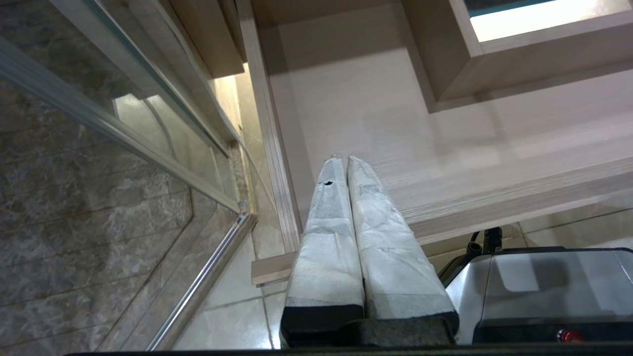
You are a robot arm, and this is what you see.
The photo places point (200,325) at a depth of 64 cm.
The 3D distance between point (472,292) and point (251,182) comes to 48 cm.
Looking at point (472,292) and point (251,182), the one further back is point (251,182).
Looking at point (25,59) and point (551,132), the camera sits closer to point (25,59).
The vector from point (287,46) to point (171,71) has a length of 19 cm.
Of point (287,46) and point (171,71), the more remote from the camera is point (287,46).
